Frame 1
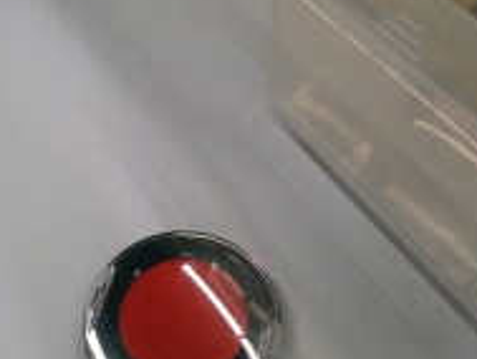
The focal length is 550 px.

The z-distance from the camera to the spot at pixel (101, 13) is twenty-seven centimetres.
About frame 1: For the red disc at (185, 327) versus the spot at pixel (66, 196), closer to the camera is the red disc at (185, 327).
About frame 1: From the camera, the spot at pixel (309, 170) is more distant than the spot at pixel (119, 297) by four centimetres.
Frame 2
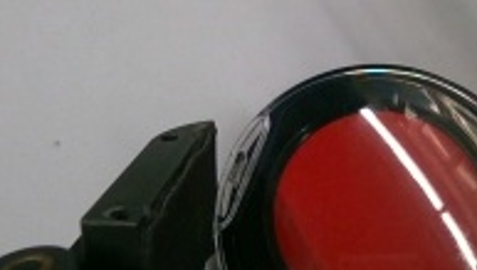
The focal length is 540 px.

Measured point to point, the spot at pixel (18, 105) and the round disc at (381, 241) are nine centimetres apart.
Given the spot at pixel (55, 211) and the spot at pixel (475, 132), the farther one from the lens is the spot at pixel (55, 211).
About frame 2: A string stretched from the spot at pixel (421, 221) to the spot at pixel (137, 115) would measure seven centimetres.
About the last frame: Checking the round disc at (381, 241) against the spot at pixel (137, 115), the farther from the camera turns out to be the spot at pixel (137, 115).
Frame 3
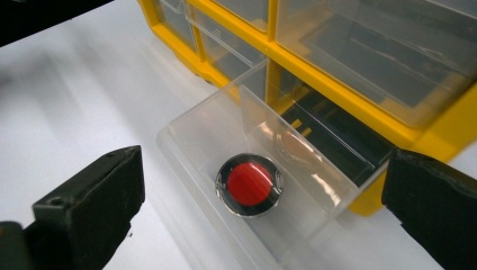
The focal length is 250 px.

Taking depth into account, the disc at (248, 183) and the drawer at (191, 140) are six centimetres apart.
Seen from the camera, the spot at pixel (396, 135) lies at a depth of fourteen centimetres.
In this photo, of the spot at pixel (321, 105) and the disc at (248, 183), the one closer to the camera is the disc at (248, 183).
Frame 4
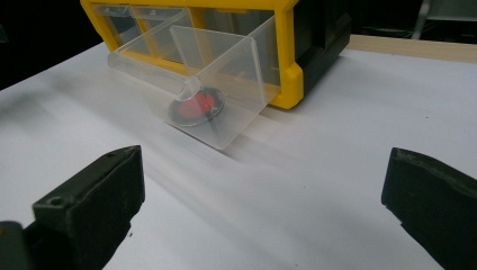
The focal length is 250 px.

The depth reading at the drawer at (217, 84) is nineteen centimetres.
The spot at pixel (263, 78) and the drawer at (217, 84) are six centimetres apart.
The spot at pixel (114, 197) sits seven centimetres from the camera.
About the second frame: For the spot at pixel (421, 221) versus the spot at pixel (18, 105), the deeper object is the spot at pixel (18, 105).
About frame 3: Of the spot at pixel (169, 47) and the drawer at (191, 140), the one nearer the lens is the drawer at (191, 140).
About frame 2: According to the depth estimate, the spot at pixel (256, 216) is nine centimetres from the camera.
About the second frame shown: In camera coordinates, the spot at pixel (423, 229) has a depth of eight centimetres.
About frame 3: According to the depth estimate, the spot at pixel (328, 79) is seventeen centimetres from the camera.
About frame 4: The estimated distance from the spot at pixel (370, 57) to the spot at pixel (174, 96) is twenty-seven centimetres.
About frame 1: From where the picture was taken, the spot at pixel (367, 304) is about eighteen centimetres away.
